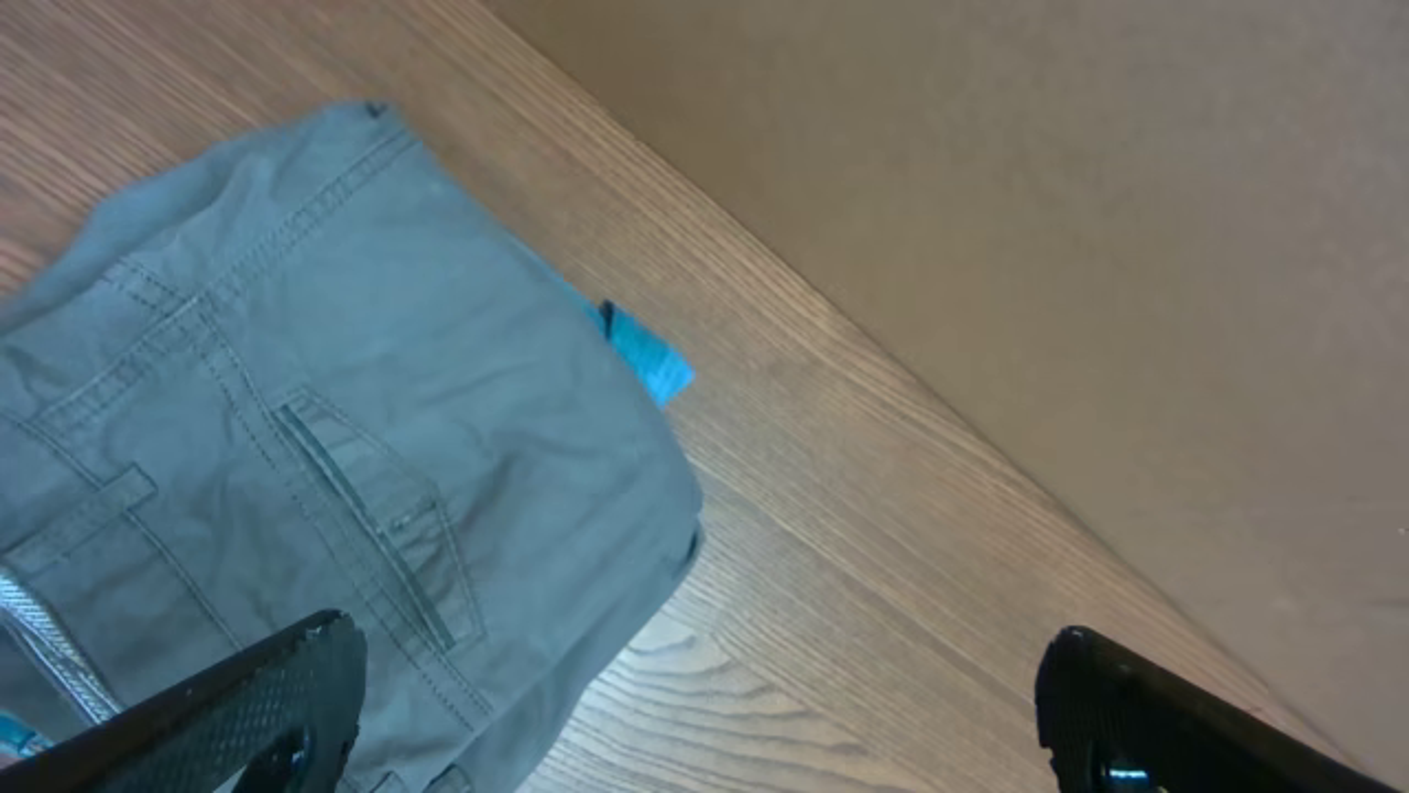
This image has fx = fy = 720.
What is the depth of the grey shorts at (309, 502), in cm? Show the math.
True size ≈ 27.2 cm
Endpoints: (64, 257), (550, 743)
Size in the image = √((550 - 64)² + (743 - 257)²) = 687 px
Distance from the camera = focal length · true size / size in the image = 720 · 27.2 / 687 = 28.5 cm
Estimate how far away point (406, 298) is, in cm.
30.9
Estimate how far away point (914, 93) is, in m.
0.36
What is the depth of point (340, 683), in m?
0.09
